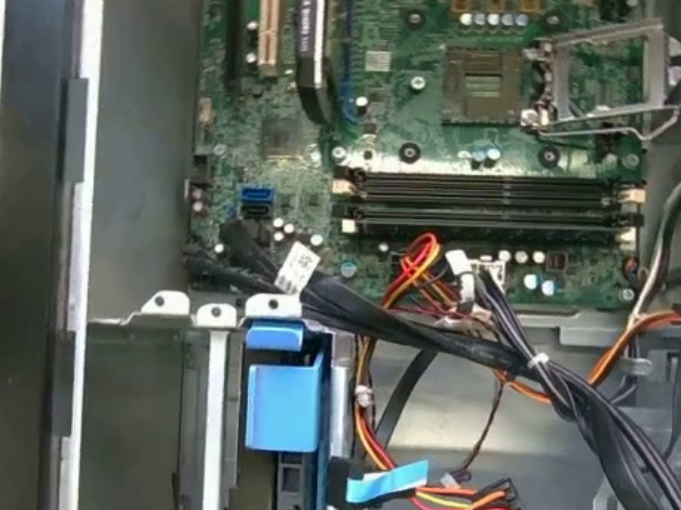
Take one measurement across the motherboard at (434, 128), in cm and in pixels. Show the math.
Physical size ≈ 24.2 cm
Opposite edges: (196, 117), (645, 139)
Size in pixels = √((645 − 196)² + (139 − 117)²) = 450 px
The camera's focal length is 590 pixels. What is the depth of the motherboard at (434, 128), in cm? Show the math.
Depth = focal length × physical size / size in pixels = 590 × 24.2 / 450 = 31.7 cm
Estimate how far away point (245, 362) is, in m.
0.185
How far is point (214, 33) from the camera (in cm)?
32.8
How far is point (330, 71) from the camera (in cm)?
26.6
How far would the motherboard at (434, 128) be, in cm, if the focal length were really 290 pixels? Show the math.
Depth = focal length × physical size / size in pixels = 290 × 24.2 / 450 = 15.6 cm
